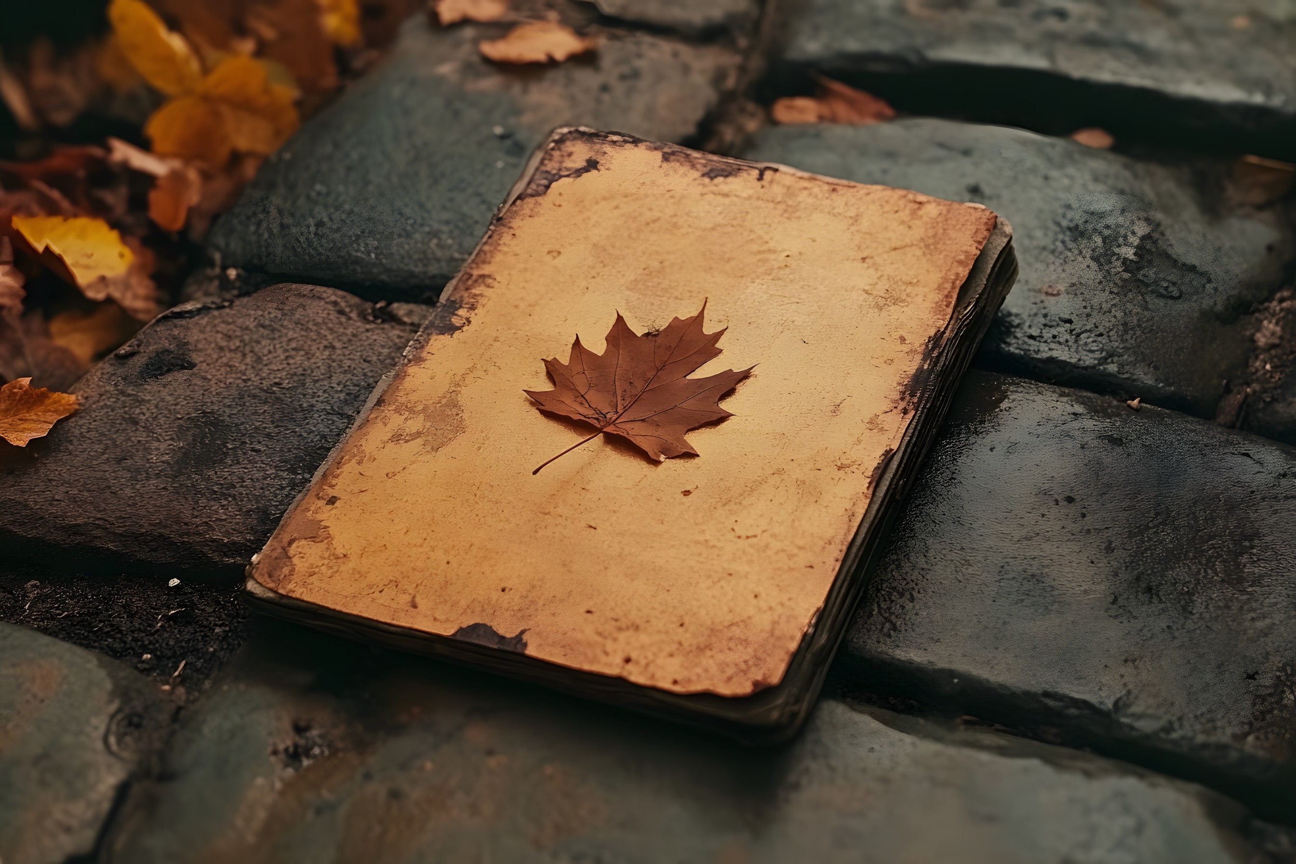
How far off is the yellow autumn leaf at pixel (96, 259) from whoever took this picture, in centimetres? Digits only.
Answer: 50.5
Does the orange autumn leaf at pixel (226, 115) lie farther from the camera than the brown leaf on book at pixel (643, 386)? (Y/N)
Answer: Y
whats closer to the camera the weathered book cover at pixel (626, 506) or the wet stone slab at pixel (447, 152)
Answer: weathered book cover
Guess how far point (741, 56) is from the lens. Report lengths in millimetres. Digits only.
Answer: 579
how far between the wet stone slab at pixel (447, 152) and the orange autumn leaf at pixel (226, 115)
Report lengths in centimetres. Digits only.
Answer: 8.9
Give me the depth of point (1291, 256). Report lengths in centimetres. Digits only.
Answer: 50.2
